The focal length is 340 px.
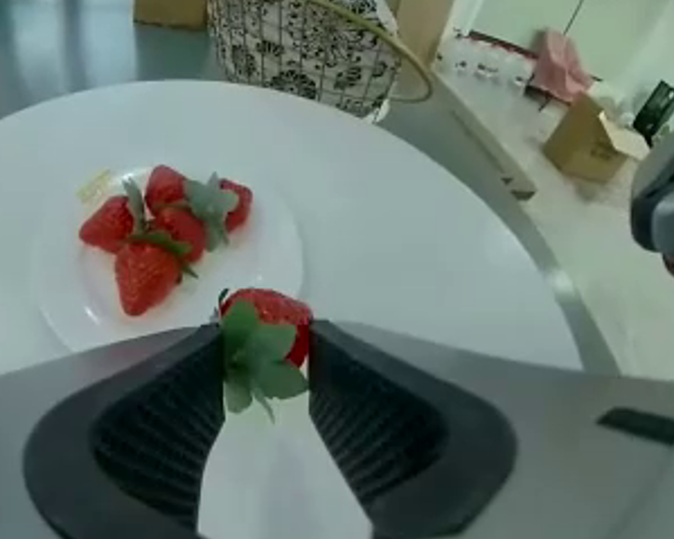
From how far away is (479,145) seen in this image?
2.020 metres

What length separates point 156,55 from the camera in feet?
4.939

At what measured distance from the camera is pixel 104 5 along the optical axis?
64.24 inches

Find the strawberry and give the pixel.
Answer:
(269, 310)

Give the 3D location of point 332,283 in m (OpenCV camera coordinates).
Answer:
(-0.003, 0.008, 0.214)

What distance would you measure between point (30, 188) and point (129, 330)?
128mm

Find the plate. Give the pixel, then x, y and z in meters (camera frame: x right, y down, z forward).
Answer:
[249,260], at (-0.050, -0.004, 0.194)

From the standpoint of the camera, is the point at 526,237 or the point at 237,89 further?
the point at 526,237

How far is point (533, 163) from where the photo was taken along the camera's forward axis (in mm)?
2358

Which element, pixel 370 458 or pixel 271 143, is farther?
pixel 271 143

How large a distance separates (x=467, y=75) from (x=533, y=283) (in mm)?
3646

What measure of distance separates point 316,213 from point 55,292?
0.171 meters

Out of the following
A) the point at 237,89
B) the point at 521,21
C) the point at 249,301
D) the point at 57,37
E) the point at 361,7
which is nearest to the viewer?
the point at 249,301

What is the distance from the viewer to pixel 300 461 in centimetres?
15.7

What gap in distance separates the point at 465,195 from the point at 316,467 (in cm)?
25.3

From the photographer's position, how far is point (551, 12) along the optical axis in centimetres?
303.1

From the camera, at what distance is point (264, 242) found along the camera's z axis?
0.203 m

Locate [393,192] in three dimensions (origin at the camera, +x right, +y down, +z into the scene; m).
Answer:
(0.048, -0.061, 0.281)

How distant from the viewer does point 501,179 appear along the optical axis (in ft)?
6.190
